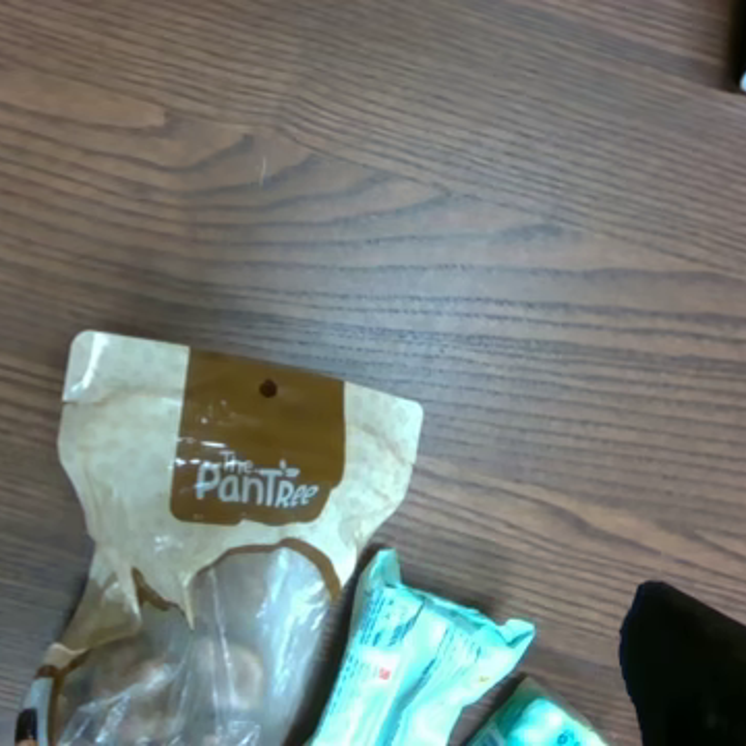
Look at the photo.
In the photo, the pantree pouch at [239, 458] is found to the left of the gripper.
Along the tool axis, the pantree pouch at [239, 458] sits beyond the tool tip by 5.6 inches.
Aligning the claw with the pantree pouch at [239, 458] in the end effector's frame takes 0.9 inches to the left and 2.7 inches down.
